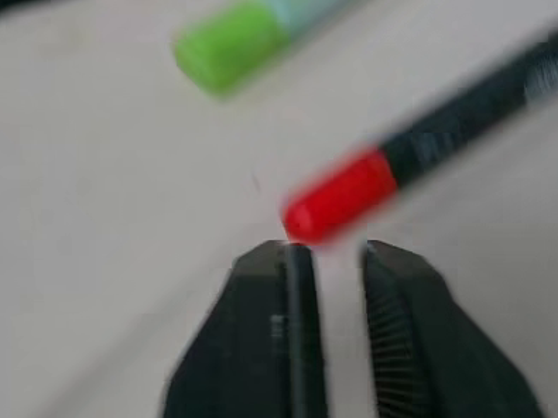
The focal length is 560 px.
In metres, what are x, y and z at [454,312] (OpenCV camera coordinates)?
(0.022, 0.013, 0.072)

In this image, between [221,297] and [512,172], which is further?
[512,172]

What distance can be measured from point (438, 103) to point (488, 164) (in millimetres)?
29

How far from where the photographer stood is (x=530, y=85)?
17.6 centimetres

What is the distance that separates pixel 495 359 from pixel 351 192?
10.0 centimetres

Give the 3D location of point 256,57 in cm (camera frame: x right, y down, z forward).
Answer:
(-0.8, -5.7, 20.6)

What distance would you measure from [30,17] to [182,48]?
0.300 ft

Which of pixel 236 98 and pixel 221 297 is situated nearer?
pixel 221 297

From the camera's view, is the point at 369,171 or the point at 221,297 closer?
the point at 221,297

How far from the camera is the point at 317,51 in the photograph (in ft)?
0.70

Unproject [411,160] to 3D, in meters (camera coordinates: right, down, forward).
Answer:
(0.040, -0.015, 0.167)

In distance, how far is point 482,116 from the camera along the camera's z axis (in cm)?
17.2

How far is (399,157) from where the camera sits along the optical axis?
0.17 metres

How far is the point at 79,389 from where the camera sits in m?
0.15

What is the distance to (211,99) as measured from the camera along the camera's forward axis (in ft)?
0.68

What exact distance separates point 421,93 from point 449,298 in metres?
0.14

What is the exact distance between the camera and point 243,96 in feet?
0.67

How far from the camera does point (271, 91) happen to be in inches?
8.08

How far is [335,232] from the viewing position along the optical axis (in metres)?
0.17

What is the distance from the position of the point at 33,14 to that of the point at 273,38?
0.390 ft

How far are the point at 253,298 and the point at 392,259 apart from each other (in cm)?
2.4
